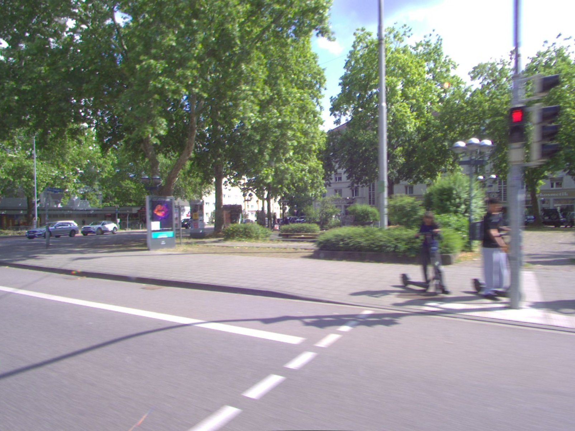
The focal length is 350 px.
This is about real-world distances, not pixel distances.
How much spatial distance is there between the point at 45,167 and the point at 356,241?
46144 mm

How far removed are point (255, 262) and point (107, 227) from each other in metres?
34.7

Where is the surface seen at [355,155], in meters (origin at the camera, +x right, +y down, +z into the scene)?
(8.34, -6.94, 42.34)

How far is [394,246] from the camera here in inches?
422

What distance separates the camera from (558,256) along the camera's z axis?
1086 cm

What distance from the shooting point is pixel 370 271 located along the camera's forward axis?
932 centimetres

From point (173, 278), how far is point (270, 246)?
319 inches

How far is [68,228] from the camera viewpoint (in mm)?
35281

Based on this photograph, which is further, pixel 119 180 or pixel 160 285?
pixel 119 180

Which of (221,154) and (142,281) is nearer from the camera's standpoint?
(142,281)

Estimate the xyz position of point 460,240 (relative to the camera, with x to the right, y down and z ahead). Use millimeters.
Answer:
(5442, 747, 10770)

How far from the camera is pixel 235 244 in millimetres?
18557

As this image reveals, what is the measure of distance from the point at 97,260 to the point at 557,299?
13823 mm

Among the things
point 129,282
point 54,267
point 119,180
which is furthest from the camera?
point 119,180

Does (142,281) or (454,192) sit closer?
(142,281)

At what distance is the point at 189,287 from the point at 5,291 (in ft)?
14.1

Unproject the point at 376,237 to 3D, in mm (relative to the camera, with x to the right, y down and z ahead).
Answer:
(2932, 699, 11423)

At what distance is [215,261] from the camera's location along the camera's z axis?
1223 cm

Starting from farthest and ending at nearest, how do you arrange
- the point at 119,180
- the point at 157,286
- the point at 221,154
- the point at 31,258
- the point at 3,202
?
the point at 119,180 → the point at 3,202 → the point at 221,154 → the point at 31,258 → the point at 157,286

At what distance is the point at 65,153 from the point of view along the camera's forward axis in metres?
47.6

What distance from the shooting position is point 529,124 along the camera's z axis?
520 cm

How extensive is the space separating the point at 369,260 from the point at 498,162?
94.7 ft

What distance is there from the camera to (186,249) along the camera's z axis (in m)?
15.9
